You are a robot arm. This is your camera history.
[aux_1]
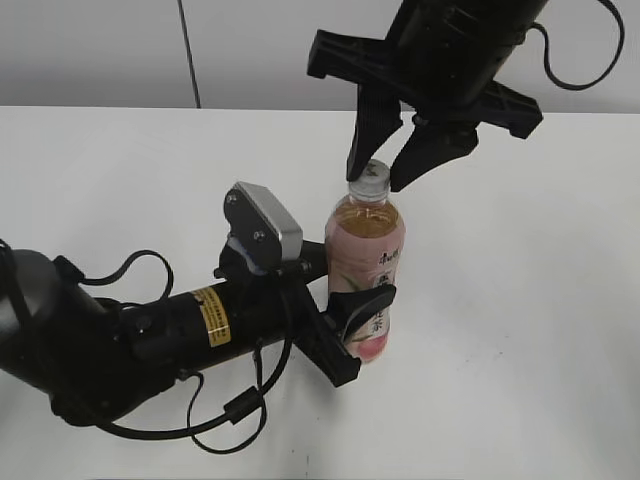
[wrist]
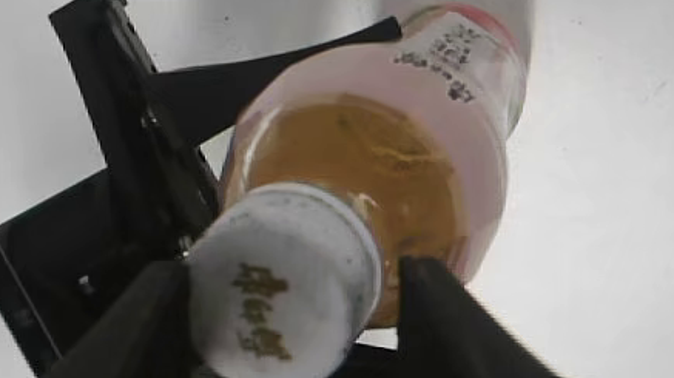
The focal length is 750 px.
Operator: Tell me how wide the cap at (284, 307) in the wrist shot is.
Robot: 1.0 inches
